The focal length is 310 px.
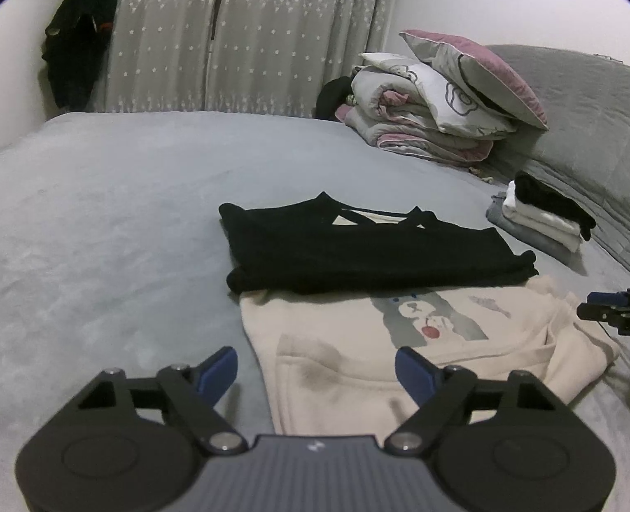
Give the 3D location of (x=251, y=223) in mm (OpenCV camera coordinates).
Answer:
(-61, -32, 292)

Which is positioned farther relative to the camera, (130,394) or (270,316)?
(270,316)

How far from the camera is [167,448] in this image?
51 mm

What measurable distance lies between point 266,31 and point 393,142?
163.1 cm

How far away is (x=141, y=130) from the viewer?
0.748 meters

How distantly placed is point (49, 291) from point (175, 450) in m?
0.229

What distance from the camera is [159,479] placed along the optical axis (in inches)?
1.63

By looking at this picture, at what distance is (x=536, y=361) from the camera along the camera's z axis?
178mm

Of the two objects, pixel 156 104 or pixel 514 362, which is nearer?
pixel 514 362

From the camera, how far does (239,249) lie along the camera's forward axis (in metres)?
0.252

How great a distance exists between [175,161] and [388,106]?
73.2cm

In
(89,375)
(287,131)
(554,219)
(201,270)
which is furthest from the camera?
(287,131)

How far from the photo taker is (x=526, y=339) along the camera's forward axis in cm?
21.2

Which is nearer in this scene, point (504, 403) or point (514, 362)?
point (504, 403)

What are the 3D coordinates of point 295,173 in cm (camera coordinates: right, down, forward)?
(-3.5, -14.4, 52.5)

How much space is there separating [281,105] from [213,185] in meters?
2.009

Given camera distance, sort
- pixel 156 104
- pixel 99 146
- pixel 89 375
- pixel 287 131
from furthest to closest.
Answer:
pixel 156 104 → pixel 287 131 → pixel 99 146 → pixel 89 375

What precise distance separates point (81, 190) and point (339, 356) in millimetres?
430

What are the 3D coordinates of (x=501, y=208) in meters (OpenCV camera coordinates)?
(0.359, -0.097, 0.514)

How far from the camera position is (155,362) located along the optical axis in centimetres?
15.8

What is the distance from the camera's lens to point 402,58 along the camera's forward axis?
3.374ft

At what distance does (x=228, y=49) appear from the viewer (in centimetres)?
179.9

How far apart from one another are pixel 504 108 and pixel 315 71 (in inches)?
65.53
